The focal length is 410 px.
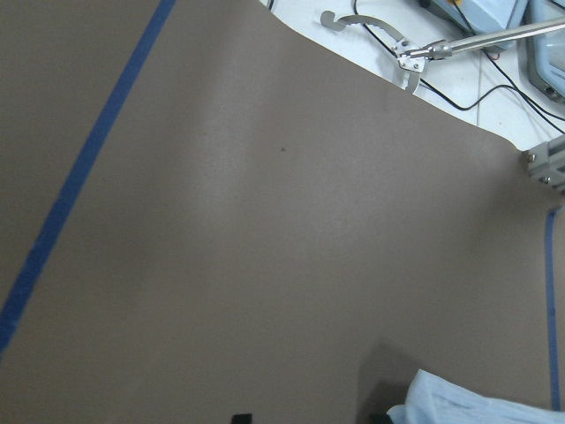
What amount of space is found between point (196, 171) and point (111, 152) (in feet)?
0.18

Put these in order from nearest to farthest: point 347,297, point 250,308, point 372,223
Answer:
1. point 250,308
2. point 347,297
3. point 372,223

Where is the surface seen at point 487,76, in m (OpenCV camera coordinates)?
(0.310, -0.209, 0.621)

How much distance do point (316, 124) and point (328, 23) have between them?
249 millimetres

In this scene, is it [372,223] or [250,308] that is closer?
[250,308]

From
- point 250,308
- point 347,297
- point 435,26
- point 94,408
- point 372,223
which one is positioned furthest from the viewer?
point 435,26

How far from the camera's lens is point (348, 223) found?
0.32 metres

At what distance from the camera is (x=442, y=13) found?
2.013 feet

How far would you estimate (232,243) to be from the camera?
10.83 inches

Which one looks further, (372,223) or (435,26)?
(435,26)

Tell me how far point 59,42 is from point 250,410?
0.27 m

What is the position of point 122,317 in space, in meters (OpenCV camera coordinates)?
(-0.092, 0.059, 0.236)

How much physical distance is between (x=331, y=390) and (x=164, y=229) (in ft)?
0.49

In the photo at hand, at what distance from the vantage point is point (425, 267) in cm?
33.0

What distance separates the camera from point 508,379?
1.070 feet

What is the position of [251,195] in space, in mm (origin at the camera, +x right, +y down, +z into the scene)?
(-23, -13, 292)

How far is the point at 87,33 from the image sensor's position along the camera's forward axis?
28.3 cm

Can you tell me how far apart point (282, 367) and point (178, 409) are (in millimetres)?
67

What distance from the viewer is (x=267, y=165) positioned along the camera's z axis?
30.5 cm

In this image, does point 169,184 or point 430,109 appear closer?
point 169,184

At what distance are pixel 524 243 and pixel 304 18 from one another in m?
0.36

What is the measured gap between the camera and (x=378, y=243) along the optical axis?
321 mm

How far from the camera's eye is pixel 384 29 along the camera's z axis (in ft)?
1.75
